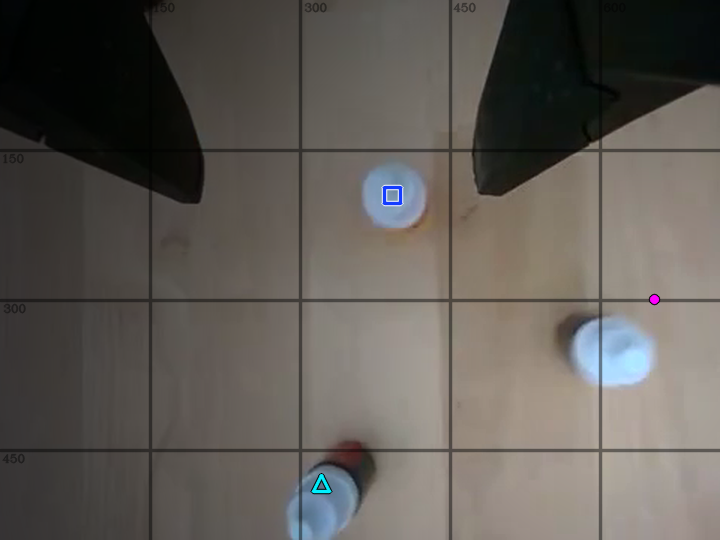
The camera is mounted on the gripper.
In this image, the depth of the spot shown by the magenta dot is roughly 152 millimeters.
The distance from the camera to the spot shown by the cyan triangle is 137 millimeters.
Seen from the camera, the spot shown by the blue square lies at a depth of 129 millimeters.
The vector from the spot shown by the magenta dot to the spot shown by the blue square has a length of 95 millimeters.
